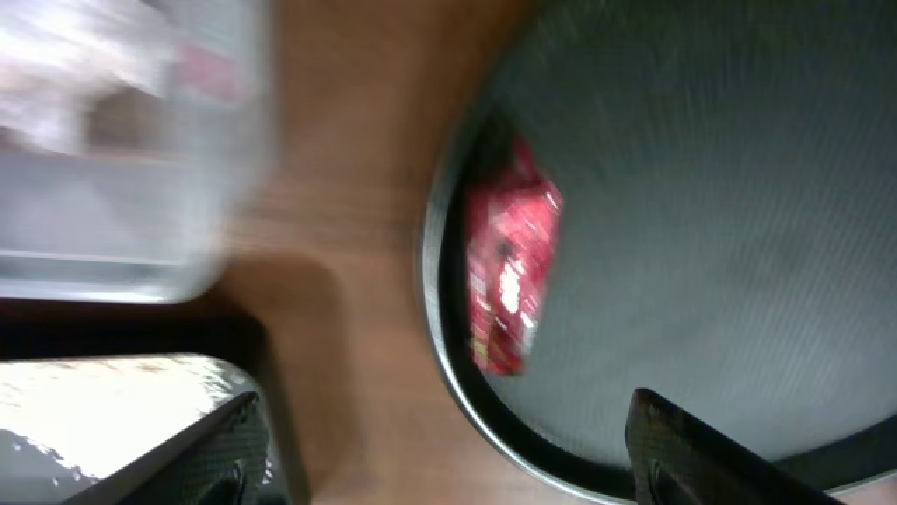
Which side of the black tray at (x=702, y=111) would you tap to send it toward the middle of the picture, right or left?
A. right
B. left
A
If the right half of the photo were blacked out, could you still see the part of the black tray at (x=702, y=111)?
A. yes
B. no
B
